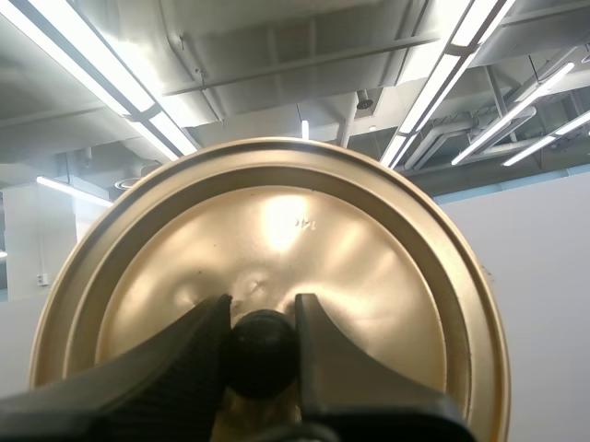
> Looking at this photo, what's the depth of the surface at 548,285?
Roughly 47.3 centimeters from the viewpoint.
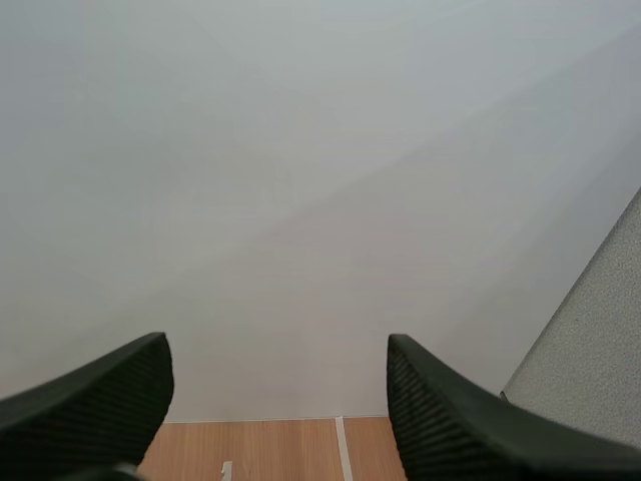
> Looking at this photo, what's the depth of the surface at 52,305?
Roughly 40.2 centimeters from the viewpoint.
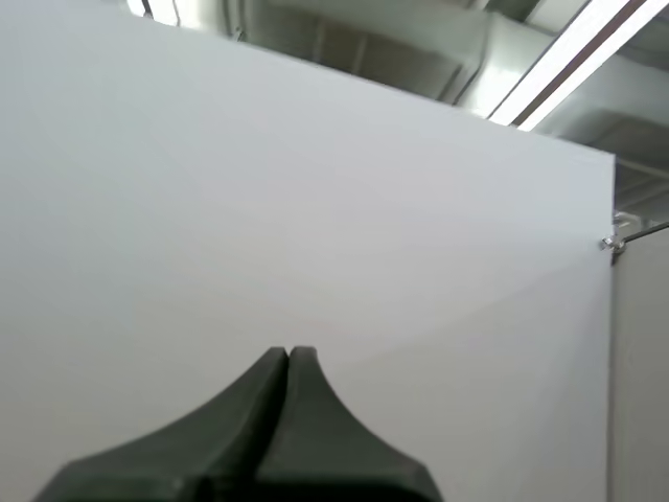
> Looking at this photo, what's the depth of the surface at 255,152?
Roughly 55.0 centimeters from the viewpoint.
